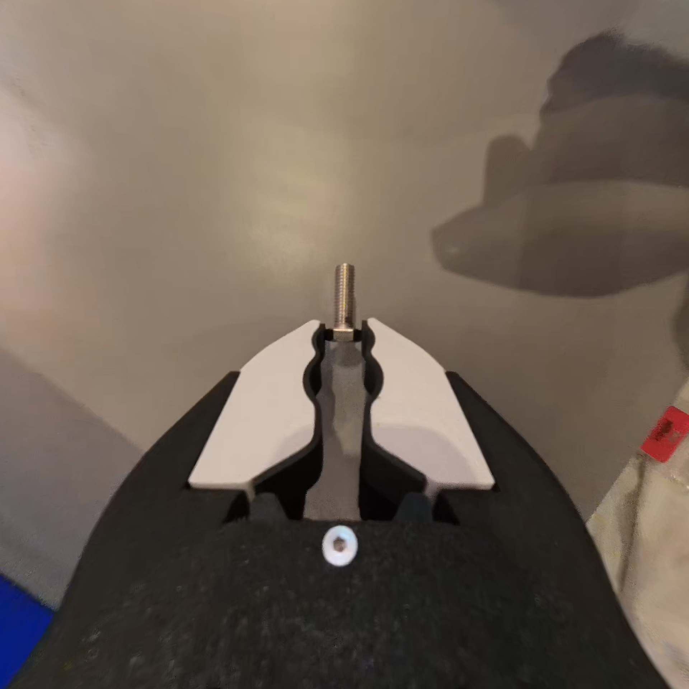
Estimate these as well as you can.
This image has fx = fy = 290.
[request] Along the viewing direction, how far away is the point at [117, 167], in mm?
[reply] Around 154 mm
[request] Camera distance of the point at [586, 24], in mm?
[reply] Around 169 mm
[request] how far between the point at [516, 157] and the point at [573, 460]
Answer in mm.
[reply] Around 182 mm
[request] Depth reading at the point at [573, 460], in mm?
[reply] Around 173 mm
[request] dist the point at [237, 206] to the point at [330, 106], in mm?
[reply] Around 76 mm
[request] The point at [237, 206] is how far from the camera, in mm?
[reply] Around 159 mm
